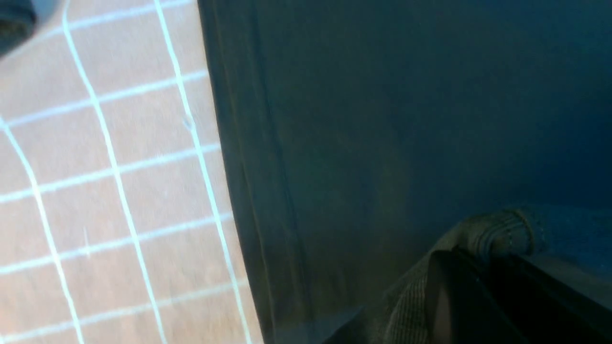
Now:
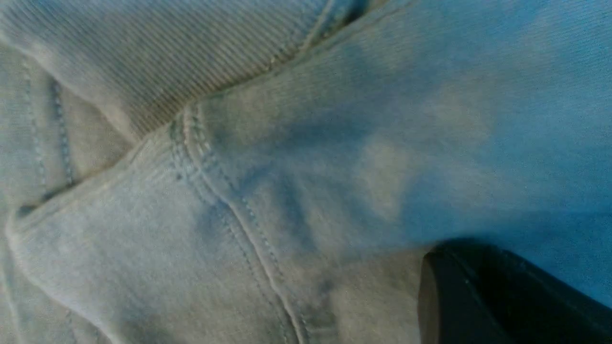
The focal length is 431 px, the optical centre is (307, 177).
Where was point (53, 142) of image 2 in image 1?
[271, 132]
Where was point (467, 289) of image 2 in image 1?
on the gripper
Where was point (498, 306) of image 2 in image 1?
on the gripper
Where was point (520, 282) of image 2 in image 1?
on the gripper
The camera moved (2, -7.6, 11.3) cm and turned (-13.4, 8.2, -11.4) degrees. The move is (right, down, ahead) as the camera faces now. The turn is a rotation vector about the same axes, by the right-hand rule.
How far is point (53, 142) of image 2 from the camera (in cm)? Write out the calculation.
Match in image 1: (271, 132)
Lens distortion: small
Corrected for the turn = (271, 132) rotated by (13.4, -8.2, 11.4) degrees = (225, 10)
Parallax in x = 225 − 53 = 172 px
Pixels from centre = 225 − 307 = -82 px
Depth = (focal length × move right − pixels from centre × move ahead) ÷ parallax = (431 × 2 − (-82) × 11.3) ÷ 172 = (862 − (-926.6)) ÷ 172 = 1788.6 ÷ 172 = 10.4 cm
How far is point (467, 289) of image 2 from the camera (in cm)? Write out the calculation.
Match in image 1: it moves with the camera, so can't triangulate
Depth by eye ≈ 9.6 cm
